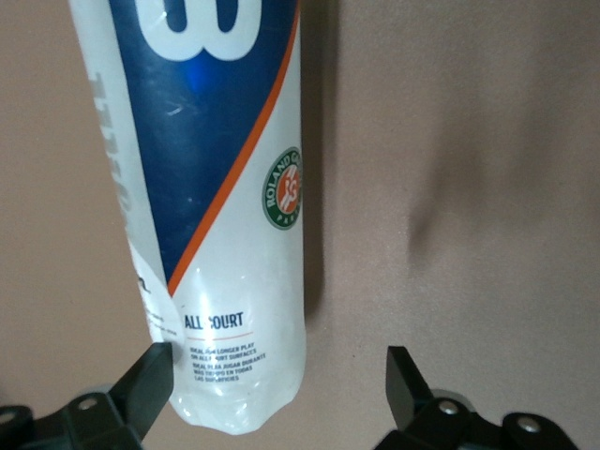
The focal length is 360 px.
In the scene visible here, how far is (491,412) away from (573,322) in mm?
73

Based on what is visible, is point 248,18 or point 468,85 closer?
point 248,18

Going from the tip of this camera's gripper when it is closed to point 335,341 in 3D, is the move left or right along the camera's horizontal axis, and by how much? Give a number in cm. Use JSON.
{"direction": "right", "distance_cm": 2.9}

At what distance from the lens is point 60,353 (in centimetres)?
31.3

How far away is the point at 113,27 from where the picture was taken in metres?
0.097

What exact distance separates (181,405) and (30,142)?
18.2cm

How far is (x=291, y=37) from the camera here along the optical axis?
0.372 feet

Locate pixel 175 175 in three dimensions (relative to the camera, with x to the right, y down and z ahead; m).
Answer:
(-0.040, -0.017, 0.113)

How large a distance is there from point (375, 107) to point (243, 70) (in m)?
0.068

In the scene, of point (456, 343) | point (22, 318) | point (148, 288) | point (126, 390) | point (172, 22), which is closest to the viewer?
point (172, 22)

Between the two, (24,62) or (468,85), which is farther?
(24,62)

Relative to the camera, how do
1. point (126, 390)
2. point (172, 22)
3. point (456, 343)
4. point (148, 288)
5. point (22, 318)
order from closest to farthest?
point (172, 22)
point (126, 390)
point (148, 288)
point (456, 343)
point (22, 318)

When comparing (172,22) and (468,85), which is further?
(468,85)

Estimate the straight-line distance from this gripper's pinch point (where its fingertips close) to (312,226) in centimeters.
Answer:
6.9

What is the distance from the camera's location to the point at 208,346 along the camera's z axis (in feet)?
0.466

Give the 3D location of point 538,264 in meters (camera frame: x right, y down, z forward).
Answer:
(0.105, 0.016, 0.161)

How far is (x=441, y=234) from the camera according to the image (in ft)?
0.551

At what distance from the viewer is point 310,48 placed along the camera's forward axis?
151mm

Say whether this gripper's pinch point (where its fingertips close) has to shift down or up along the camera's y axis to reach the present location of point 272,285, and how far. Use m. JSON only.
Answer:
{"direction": "up", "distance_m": 0.040}

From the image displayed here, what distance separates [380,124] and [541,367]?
146mm

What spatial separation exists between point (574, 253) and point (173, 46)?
0.172 m

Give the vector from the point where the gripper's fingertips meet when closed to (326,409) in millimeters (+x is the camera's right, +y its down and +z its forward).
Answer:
(26, 58, 77)

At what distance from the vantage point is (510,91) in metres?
0.136

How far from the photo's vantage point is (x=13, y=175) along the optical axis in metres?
0.236

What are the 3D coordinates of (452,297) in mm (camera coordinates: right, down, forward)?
(74, 34, 180)

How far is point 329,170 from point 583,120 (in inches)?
3.93

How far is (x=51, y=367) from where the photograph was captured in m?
0.328
